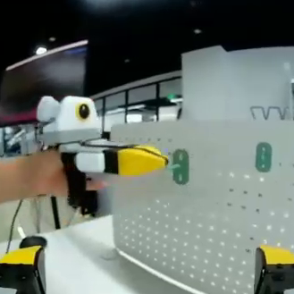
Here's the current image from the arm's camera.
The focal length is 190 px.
The surface at column 225, row 57 is how far from the camera (cm)? Digits only. Answer: 254.2
Quick check: how far is the white perforated pegboard at column 289, row 218 from the surface at column 166, row 5 (cm)? Digits only. Answer: 251.9
In this picture, how far from the camera is the white perforated pegboard at column 289, row 218 (cm)? Digits only. Answer: 21.3
how much behind the surface at column 271, row 140 is the surface at column 166, row 5
[cm] Digits only. Answer: 164.5
Say the depth of the surface at column 256, row 183. [cm] Digits only. Answer: 25.5
